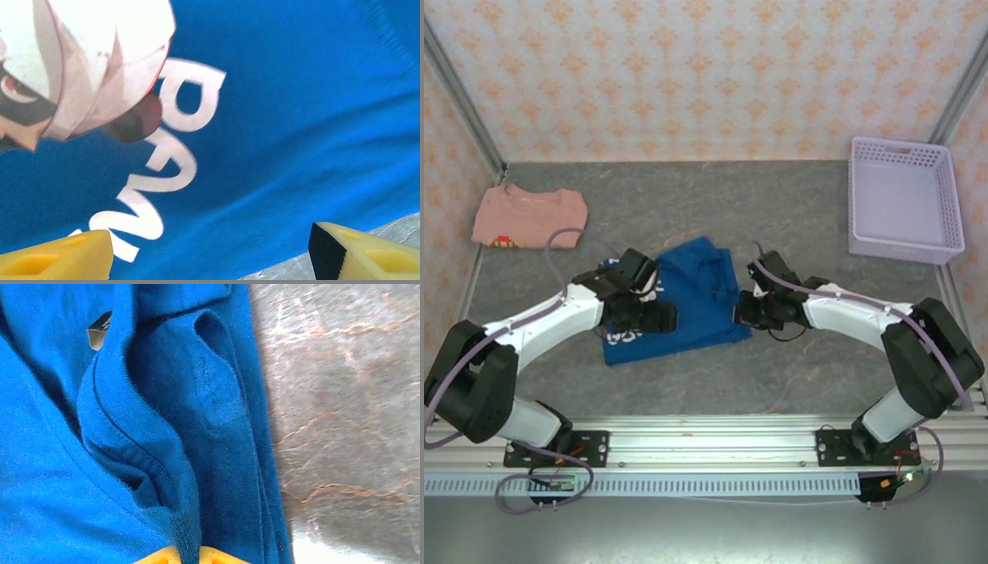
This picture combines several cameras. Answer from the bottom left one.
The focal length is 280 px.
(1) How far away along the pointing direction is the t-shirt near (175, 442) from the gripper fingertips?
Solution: The forward offset of the t-shirt near (175, 442) from the gripper's fingertips along the gripper's pointing direction is 3.5 cm.
